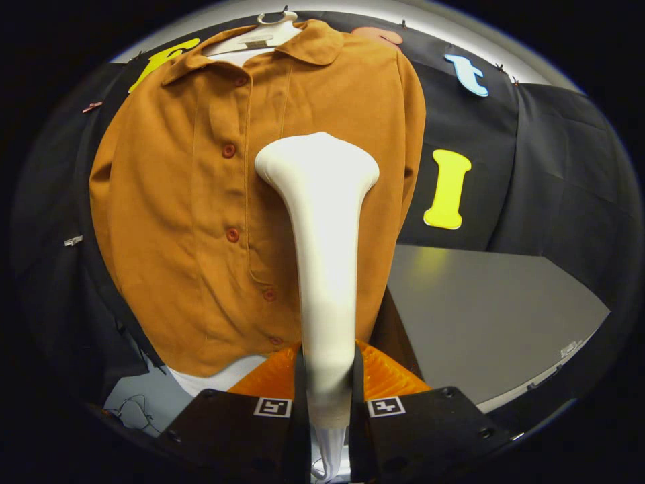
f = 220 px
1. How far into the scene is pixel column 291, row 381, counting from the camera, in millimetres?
That's 85 millimetres.
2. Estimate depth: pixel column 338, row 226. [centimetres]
Maybe 12.5 centimetres.
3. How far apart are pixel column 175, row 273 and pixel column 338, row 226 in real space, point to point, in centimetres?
Roughly 21.6 centimetres in a straight line.
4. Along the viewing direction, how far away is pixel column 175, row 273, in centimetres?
The depth is 21.9 centimetres.
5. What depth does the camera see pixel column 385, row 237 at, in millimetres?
214 millimetres from the camera.
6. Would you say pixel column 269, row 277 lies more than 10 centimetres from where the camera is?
Yes.
